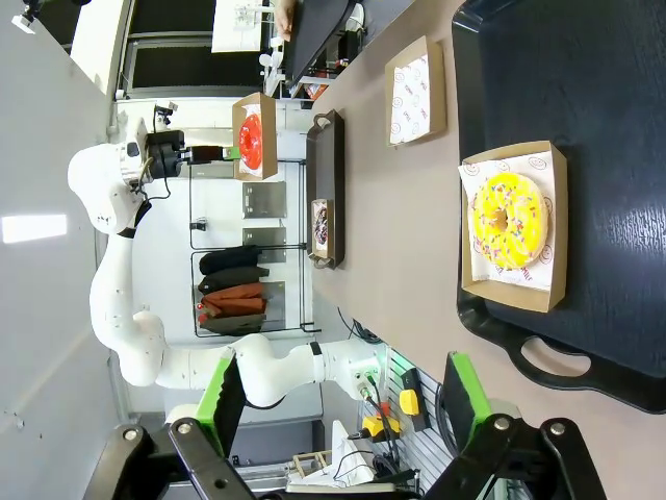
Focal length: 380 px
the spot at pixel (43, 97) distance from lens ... 2.0 m
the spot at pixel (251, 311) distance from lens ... 4.1 m
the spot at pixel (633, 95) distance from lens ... 0.2 m
